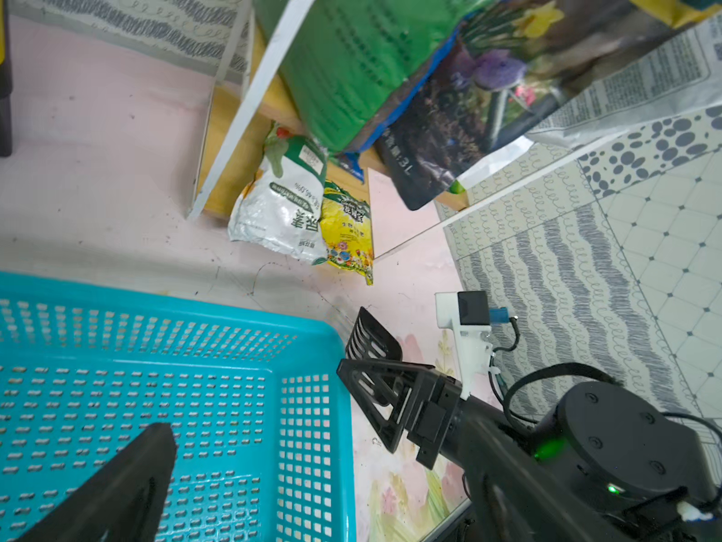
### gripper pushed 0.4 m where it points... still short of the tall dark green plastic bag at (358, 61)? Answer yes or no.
no

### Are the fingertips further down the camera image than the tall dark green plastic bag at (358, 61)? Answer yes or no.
Yes.

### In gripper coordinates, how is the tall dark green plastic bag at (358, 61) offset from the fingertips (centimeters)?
Go 2.6 cm right, 10.9 cm up and 16.8 cm forward.

